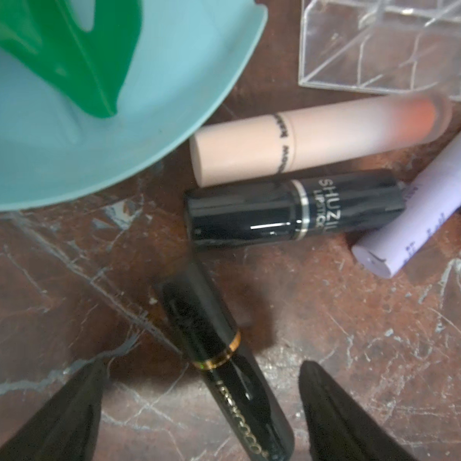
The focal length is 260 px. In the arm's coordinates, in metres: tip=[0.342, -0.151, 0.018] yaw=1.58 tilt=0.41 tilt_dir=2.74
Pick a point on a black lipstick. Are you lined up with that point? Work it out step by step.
Black lipstick: pixel (219, 354)
Going straight down, the gripper lands at: (199, 375)
Offset right in the picture ≈ 0.005 m
Offset up in the picture ≈ 0.012 m
Picture right, in the arm's axes = (cos(yaw), sin(yaw)) = (cos(1.58), sin(1.58)) = (-0.009, 1.000)
Picture up, in the arm's axes = (-sin(yaw), cos(yaw)) = (-1.000, -0.009)
Move = offset right * picture right + offset up * picture up = 0.005 * (-0.009, 1.000) + 0.012 * (-1.000, -0.009) = (-0.012, 0.005) m
Target = tip + move = (0.342, -0.151) + (-0.012, 0.005) = (0.330, -0.146) m
Length of the move = sqrt((-0.012)^2 + 0.005^2) = 0.013 m
Lined up (within 0.02 m)? 0.013 < 0.02, so yes
